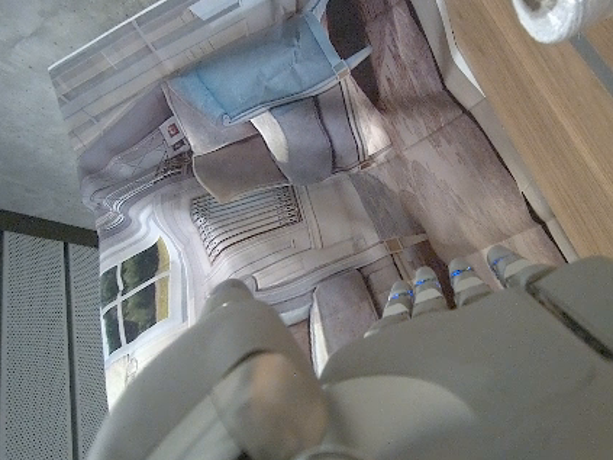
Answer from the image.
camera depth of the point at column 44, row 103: 108.9 cm
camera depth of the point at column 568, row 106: 29.3 cm
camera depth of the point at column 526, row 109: 39.3 cm
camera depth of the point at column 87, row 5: 90.2 cm
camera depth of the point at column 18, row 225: 141.9 cm
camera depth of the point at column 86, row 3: 89.9 cm
